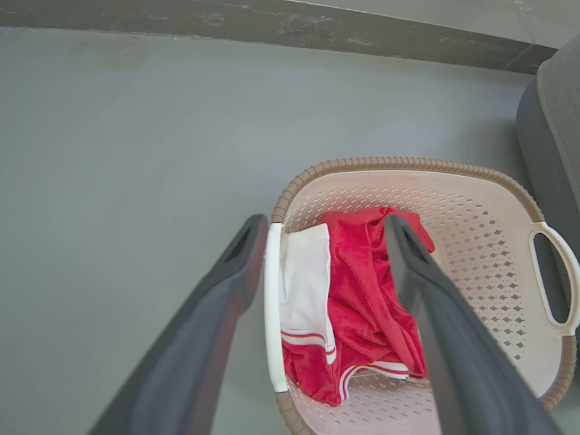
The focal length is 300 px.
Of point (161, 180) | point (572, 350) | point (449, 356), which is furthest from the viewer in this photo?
point (161, 180)

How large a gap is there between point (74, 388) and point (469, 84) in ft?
2.468

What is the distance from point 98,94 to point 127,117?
47 mm

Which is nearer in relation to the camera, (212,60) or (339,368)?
(339,368)

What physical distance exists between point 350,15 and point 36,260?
19.70 inches

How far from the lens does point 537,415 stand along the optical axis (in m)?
0.046

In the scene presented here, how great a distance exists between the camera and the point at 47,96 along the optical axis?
365 millimetres

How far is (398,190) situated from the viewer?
1.078 ft

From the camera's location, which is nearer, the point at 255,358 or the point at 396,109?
the point at 255,358

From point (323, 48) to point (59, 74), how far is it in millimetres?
366

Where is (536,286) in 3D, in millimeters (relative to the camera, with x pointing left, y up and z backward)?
(-264, -75, -291)

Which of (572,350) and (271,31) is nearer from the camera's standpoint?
(572,350)

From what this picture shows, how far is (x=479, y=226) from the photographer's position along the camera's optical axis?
1.133 ft

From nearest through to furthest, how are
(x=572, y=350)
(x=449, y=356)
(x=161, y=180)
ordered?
1. (x=449, y=356)
2. (x=572, y=350)
3. (x=161, y=180)

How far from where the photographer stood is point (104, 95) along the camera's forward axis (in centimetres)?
38.1

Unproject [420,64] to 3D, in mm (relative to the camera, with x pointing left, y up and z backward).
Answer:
(-244, 288, -522)

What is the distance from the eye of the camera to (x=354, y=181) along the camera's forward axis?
28.8cm

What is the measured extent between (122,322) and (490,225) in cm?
43.1

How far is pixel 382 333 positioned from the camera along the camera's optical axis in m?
0.301

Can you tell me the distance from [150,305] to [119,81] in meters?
0.284

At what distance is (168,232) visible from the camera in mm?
360

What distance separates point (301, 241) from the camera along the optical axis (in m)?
0.307

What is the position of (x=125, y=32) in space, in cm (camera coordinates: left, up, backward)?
(22.1, 24.9, -40.0)
